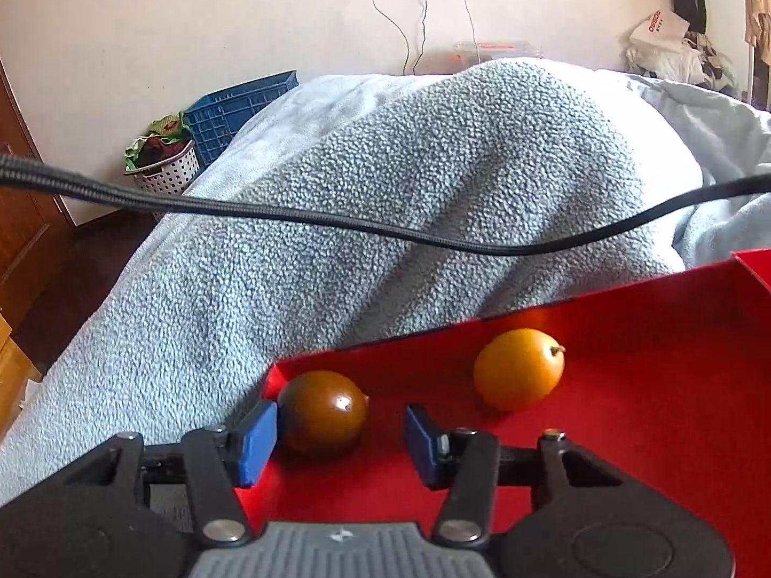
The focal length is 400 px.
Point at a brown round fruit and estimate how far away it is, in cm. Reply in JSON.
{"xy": [324, 417], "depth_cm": 15.8}
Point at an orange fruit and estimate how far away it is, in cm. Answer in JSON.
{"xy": [518, 374], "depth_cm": 14.7}
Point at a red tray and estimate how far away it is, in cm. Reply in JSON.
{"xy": [638, 465], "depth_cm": 11.6}
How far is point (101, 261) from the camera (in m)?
1.747
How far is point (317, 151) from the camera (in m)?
0.168
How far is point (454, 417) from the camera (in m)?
0.165
